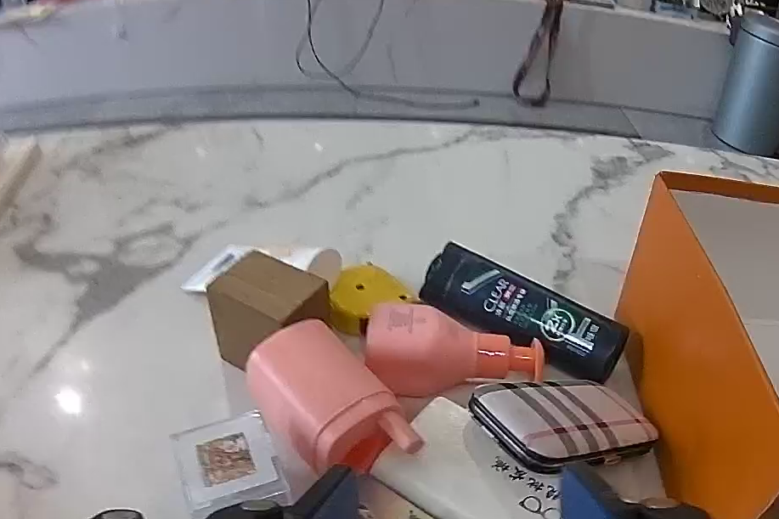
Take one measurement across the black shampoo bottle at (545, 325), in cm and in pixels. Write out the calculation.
True size ≈ 13.7 cm
Edge pixels: (428, 268), (618, 361)
Size in the image = sqrt((618 - 428)^2 + (361 - 268)^2) = 212 px
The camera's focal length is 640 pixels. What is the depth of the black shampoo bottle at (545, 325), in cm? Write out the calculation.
Depth = focal length * true size / size in the image = 640 * 13.7 / 212 = 41.4 cm
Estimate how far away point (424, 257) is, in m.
0.472
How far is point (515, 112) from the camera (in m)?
1.708
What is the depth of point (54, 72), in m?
1.577
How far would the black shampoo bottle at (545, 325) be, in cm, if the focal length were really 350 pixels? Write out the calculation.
Depth = focal length * true size / size in the image = 350 * 13.7 / 212 = 22.6 cm
